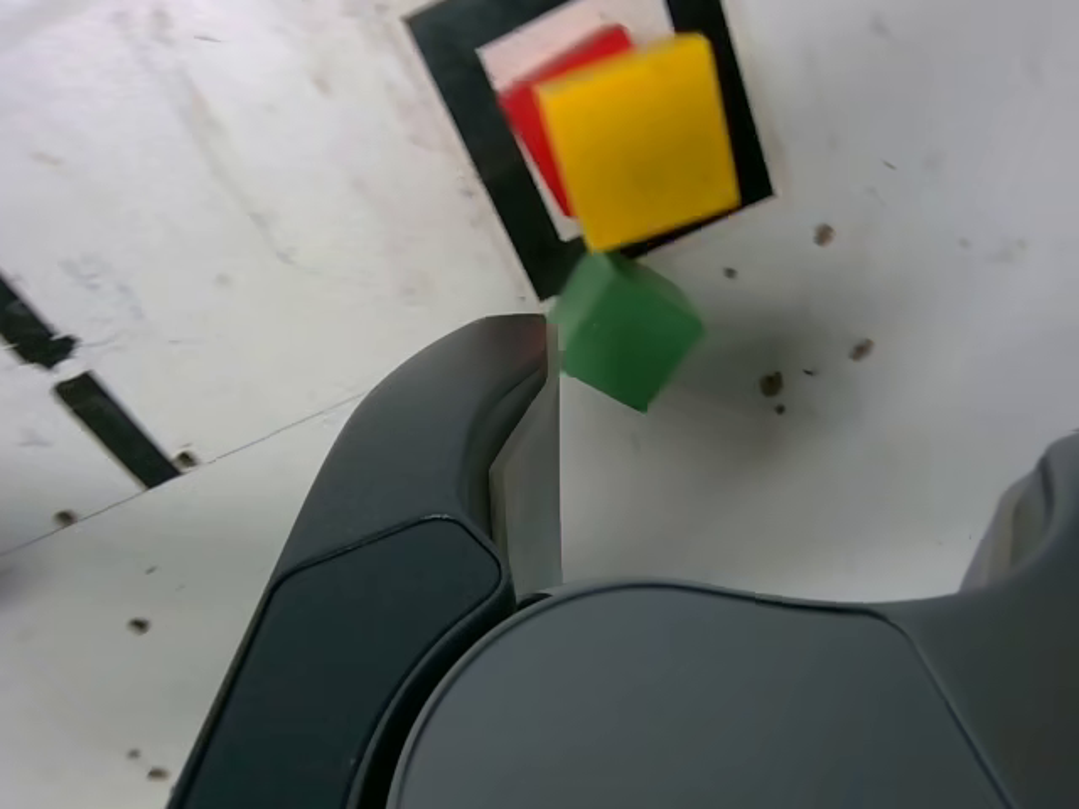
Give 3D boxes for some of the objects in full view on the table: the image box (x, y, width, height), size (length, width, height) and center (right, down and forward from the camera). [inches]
1. green cube: [551, 254, 154, 157], [1.7, 1.7, 1.6], [1.1, -1.2, 9.5] in

